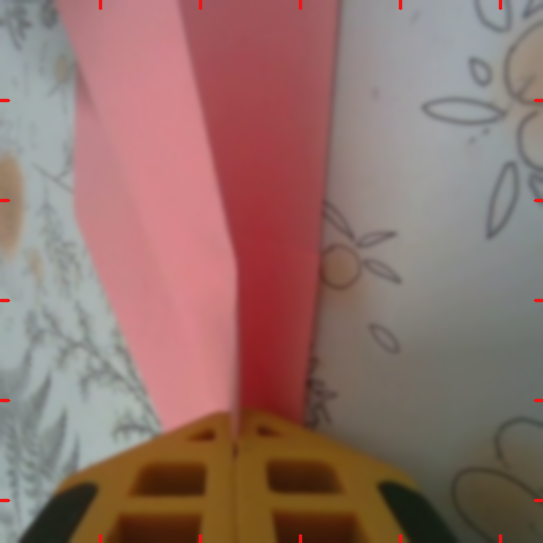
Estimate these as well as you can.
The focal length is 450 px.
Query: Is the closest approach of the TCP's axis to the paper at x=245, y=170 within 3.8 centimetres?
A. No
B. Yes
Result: A
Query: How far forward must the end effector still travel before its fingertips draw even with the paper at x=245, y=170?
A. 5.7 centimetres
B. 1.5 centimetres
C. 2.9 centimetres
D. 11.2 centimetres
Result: B
